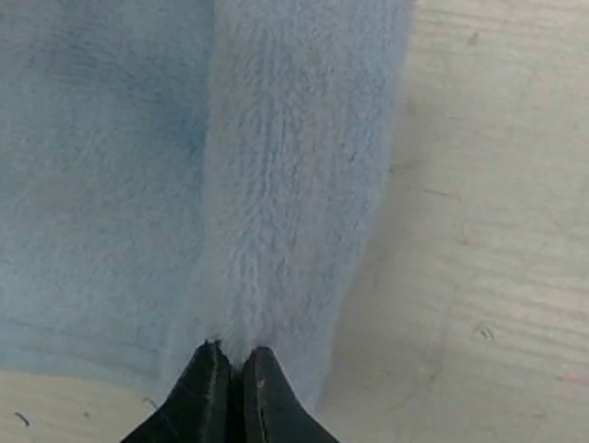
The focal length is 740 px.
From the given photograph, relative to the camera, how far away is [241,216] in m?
0.152

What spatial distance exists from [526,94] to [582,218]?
3.2cm

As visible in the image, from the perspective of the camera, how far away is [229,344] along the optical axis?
0.488 feet

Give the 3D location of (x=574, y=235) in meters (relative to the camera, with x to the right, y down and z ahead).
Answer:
(0.066, 0.004, 0.179)

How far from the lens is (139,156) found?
179 millimetres

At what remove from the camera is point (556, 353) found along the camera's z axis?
0.607 feet

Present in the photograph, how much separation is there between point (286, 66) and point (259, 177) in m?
0.023

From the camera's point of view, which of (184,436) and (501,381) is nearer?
(184,436)

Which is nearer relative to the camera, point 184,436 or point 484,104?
point 184,436

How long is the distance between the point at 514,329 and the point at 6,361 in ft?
0.438

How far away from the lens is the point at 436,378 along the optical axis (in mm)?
189

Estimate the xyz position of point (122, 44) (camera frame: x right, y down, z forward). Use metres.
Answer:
(-0.040, -0.041, 0.174)

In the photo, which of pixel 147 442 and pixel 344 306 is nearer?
pixel 147 442

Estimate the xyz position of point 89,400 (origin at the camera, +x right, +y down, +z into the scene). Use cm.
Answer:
(-5.7, 5.0, 19.9)

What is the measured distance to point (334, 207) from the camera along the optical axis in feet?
0.545

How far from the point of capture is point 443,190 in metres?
0.180

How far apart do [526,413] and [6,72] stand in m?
0.155

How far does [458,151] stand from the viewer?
6.99 inches

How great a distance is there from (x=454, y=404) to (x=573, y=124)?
74mm

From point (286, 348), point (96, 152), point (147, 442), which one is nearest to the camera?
point (147, 442)

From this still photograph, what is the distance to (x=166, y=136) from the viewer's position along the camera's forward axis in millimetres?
177

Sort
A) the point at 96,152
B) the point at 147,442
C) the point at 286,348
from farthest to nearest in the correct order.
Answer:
the point at 96,152 → the point at 286,348 → the point at 147,442
